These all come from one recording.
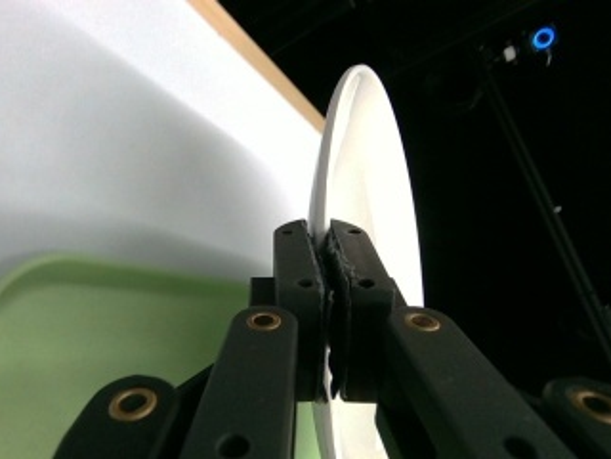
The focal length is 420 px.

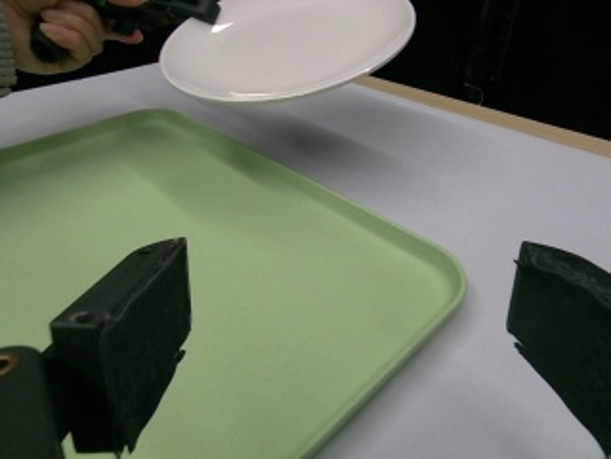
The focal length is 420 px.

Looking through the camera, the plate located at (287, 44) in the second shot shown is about 0.352 m away.
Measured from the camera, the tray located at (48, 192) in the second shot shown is 0.331 m away.
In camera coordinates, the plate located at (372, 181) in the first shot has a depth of 0.240 m.
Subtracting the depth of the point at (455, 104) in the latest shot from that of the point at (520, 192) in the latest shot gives -0.175 m.
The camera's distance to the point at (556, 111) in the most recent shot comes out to 1.237 m.
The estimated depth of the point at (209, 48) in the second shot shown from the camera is 0.364 m.
